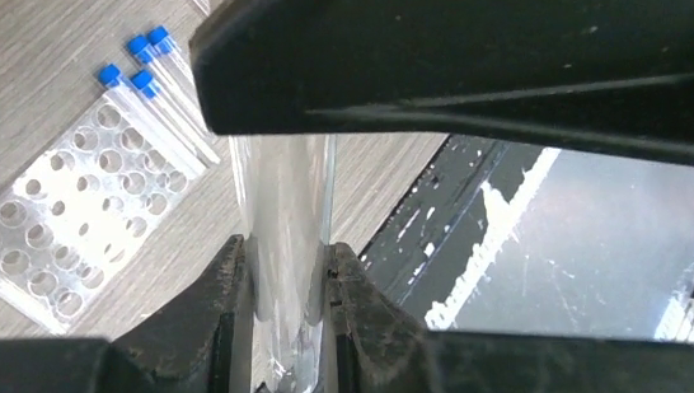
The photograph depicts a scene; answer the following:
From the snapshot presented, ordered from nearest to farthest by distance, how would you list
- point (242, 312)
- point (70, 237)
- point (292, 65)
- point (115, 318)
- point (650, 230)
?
point (292, 65)
point (242, 312)
point (70, 237)
point (115, 318)
point (650, 230)

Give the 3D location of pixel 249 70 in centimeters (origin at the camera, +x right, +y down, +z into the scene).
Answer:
(-1.1, -1.4, 6.1)

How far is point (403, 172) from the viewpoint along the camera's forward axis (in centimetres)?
50.0

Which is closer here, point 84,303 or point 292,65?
point 292,65

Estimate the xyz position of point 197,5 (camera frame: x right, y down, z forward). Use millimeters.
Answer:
(-105, -134, 373)

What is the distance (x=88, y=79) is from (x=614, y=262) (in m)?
0.649

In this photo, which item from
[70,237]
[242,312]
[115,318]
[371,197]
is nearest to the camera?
[242,312]

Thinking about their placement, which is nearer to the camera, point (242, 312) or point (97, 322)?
point (242, 312)

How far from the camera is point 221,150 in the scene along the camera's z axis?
15.34 inches

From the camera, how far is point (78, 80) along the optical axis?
1.072ft

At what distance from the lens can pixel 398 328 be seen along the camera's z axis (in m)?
0.087

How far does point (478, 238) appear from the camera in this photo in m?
0.561

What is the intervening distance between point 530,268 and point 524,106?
1.909ft

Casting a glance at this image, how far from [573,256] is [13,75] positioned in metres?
0.600

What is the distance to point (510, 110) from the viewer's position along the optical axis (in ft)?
0.222

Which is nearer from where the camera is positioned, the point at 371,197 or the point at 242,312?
the point at 242,312

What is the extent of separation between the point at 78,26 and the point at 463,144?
361 mm

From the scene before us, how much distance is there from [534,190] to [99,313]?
1.510 ft

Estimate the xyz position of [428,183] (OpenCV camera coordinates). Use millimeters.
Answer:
(74, -12, 520)

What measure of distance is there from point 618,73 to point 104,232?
0.330 metres

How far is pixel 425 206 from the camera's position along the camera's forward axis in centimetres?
51.7

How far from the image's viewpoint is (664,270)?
0.800 m

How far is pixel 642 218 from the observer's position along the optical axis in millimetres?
762
